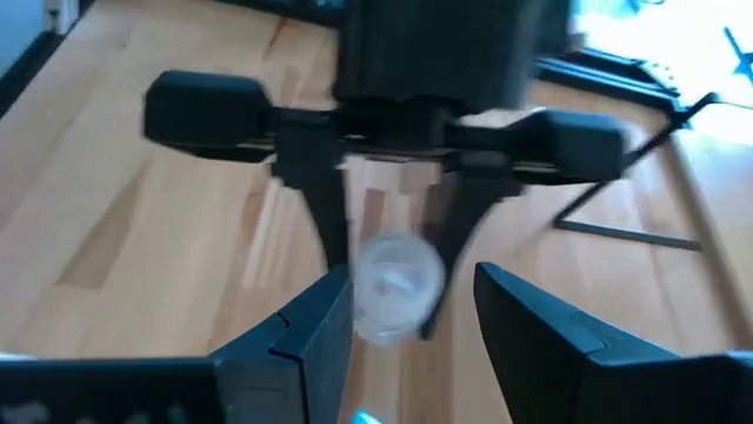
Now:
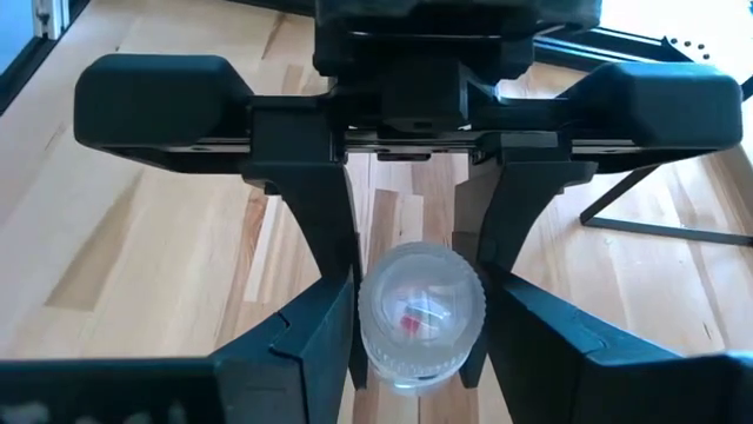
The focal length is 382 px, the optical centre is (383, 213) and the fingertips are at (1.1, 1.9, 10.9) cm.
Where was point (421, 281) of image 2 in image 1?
[397, 264]
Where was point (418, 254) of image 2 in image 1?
[396, 242]
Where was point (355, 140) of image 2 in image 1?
[355, 148]
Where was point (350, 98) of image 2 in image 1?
[353, 118]
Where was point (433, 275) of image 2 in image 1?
[408, 259]
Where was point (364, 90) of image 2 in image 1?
[365, 115]
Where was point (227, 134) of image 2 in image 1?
[256, 137]
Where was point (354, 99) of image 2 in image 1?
[356, 118]
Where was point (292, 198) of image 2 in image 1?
[306, 188]
